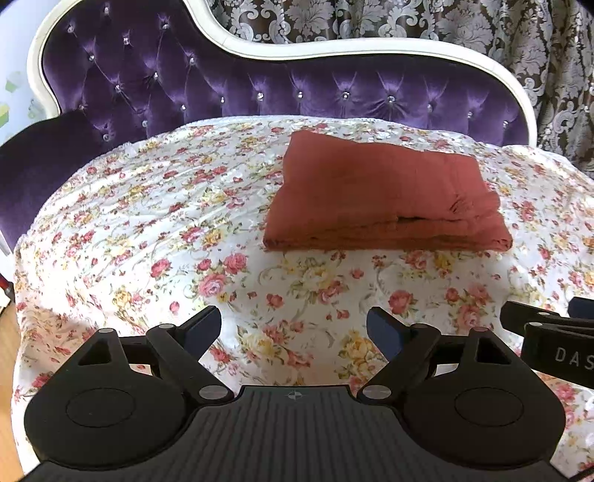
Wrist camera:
Depth of the purple tufted headboard near (x=186, y=85) from the viewer? Reply in plain English. Answer: The depth is 0.532 metres.
How far from the camera would you say the rust-red pants near (x=382, y=196) is? Reply in plain English. Answer: Roughly 0.275 metres from the viewpoint.
Between point (x=453, y=76) and point (x=107, y=244), what's closest to the camera? Reply in plain English. Answer: Point (x=107, y=244) is closer.
What's the depth to the floral sheet near (x=148, y=230)? Reply in plain English. Answer: The floral sheet near (x=148, y=230) sits about 0.302 metres away.
Which is the far one, point (x=145, y=95) or point (x=306, y=449)? Reply in plain English. Answer: Farther: point (x=145, y=95)
